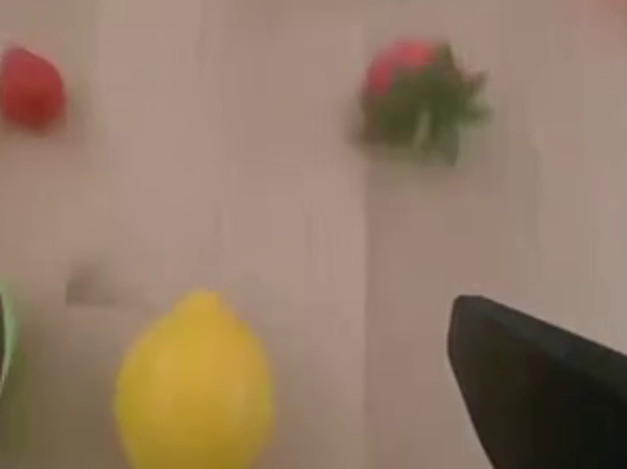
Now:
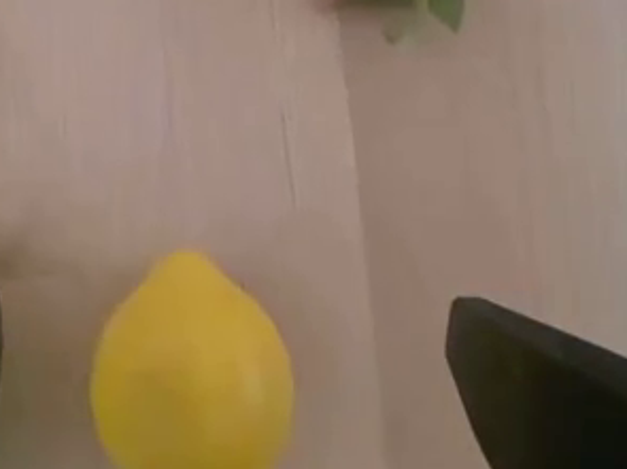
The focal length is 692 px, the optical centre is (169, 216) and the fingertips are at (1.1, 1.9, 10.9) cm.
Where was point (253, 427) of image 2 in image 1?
[231, 428]
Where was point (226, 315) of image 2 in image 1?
[224, 336]
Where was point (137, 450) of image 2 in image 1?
[142, 446]
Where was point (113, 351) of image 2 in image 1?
[134, 364]
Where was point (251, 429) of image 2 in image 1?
[229, 429]
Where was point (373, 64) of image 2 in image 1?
[389, 187]
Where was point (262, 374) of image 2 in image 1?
[247, 392]
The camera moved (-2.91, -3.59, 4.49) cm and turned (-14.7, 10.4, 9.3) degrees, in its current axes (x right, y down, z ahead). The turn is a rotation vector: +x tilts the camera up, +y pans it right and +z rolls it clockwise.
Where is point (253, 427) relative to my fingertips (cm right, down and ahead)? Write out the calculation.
In image 1: (231, 428)
Lens distortion: small
With the camera's turn undone = (231, 428) rotated by (14.7, -10.4, -9.3) degrees = (123, 242)
Disparity in y = 242 - 427 = -185 px
Pixels from centre = 242 - 216 = 26 px
Depth = (focal length · move down - pixels from centre · move ahead) / disparity = (692 · (-3.59) - 26 · 4.49) / (-185) = (-2484.28 - 116.74) / (-185) = -2601.02 / (-185) = 14.1 cm
Right of the camera = (x - centre x) · depth / focal length = (253 - 169) · 14.1 / 692 = 1.7 cm
Down from the camera = (y - centre y) · depth / focal length = (427 - 216) · 14.1 / 692 = 4.3 cm
From the fingertips = (right, down, depth) - fingertips = (1.7, 4.3, 14.1) - (1.1, 1.9, 10.9) = (0.6, 2.4, 3.2) cm
Between the fingers? no
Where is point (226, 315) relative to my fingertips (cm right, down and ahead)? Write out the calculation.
In image 1: (224, 336)
Lens distortion: small
With the camera's turn undone = (224, 336) rotated by (14.7, -10.4, -9.3) degrees = (102, 157)
Disparity in y = 157 - 315 = -158 px
Pixels from centre = 157 - 216 = -59 px
Depth = (focal length · move down - pixels from centre · move ahead) / disparity = (692 · (-3.59) - (-59) · 4.49) / (-158) = (-2484.28 - (-264.91)) / (-158) = -2219.37 / (-158) = 14.0 cm
Right of the camera = (x - centre x) · depth / focal length = (226 - 169) · 14.0 / 692 = 1.2 cm
Down from the camera = (y - centre y) · depth / focal length = (315 - 216) · 14.0 / 692 = 2.0 cm
From the fingertips = (right, down, depth) - fingertips = (1.2, 2.0, 14.0) - (1.1, 1.9, 10.9) = (0.1, 0.1, 3.1) cm
Between the fingers? no
